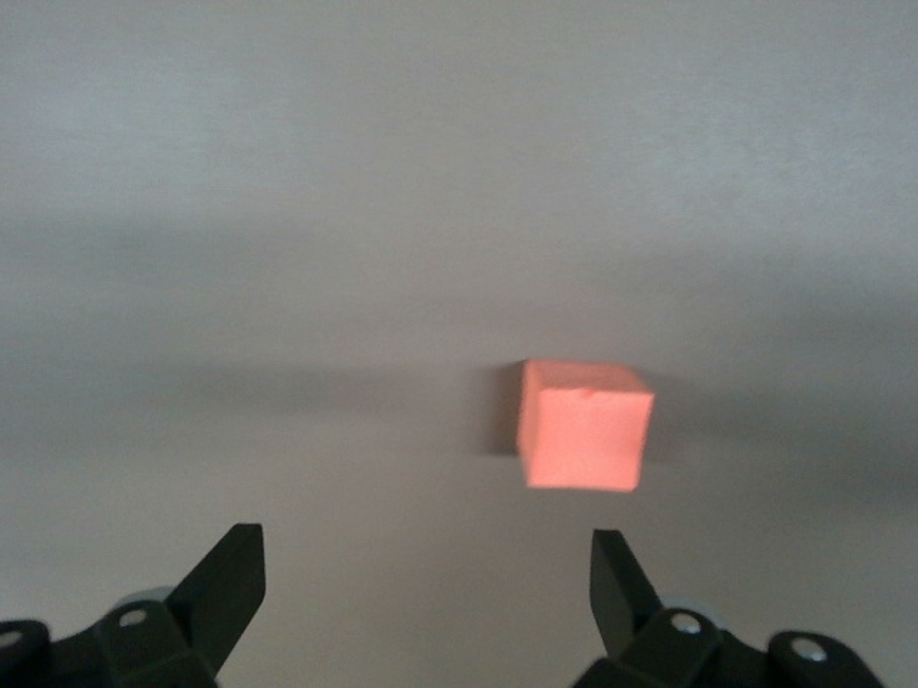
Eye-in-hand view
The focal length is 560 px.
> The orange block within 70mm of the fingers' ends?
no
